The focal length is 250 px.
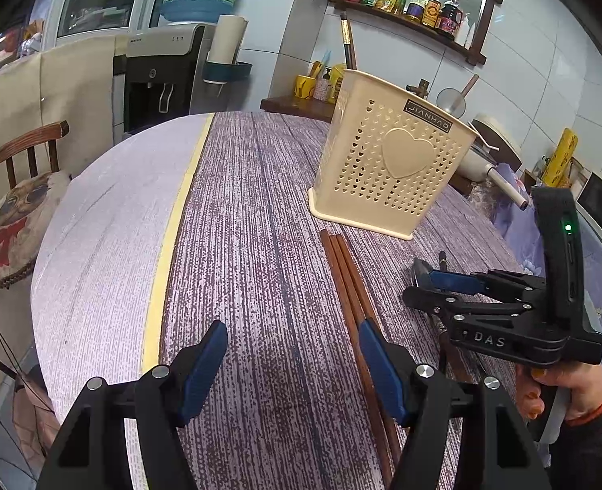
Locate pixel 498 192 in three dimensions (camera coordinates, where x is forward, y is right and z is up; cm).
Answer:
(64.5, 69.1, 19.5)

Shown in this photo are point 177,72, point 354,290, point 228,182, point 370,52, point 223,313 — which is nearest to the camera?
point 223,313

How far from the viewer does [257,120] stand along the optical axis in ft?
1.594

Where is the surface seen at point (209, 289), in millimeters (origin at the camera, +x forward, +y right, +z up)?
(163, -64, -30)

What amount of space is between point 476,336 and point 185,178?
305 millimetres

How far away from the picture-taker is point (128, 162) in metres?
0.255

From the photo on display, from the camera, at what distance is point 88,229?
163 mm

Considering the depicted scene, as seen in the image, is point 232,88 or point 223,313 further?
point 232,88

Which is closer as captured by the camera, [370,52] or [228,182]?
[228,182]

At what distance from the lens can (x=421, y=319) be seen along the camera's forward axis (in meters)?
0.194

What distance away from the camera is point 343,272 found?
20.5 centimetres

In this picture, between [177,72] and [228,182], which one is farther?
[177,72]

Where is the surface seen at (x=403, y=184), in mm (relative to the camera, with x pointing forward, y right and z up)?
(234, 106, 64)

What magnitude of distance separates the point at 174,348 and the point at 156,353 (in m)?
0.012

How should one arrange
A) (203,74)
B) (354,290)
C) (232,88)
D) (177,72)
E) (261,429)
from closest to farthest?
(261,429) < (354,290) < (177,72) < (203,74) < (232,88)

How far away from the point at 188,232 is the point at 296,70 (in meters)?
1.026

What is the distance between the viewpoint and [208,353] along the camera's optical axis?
0.080 metres

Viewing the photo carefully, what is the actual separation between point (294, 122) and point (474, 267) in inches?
19.11

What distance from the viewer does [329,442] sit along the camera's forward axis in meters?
0.106

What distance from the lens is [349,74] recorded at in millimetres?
182

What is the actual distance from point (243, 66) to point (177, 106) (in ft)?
0.805

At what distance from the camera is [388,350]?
0.082 m

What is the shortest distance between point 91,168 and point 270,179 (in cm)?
25.2
